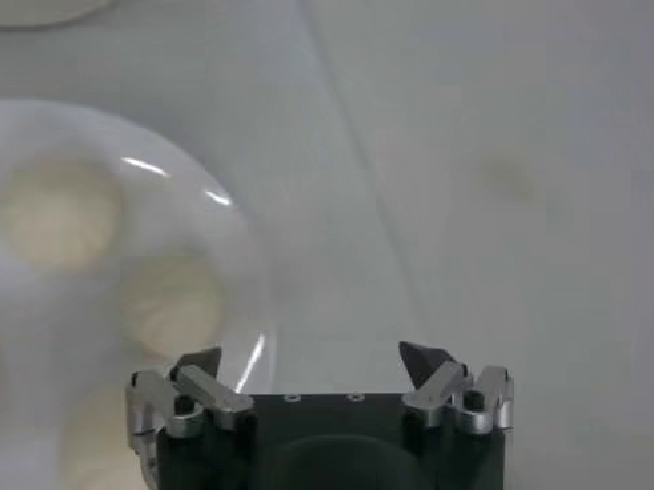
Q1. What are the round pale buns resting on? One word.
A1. Plate

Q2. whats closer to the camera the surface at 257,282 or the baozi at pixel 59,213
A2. baozi at pixel 59,213

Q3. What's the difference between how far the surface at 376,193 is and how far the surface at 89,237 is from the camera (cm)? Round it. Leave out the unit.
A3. 19

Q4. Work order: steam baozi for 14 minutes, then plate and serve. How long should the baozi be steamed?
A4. 14 minutes

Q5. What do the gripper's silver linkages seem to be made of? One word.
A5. Metal

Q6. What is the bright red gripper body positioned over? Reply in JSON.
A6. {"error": "the gripper body is black, not bright red", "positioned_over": "a pale surface and the edge of a dish"}

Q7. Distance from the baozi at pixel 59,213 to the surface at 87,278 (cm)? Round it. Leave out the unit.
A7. 5

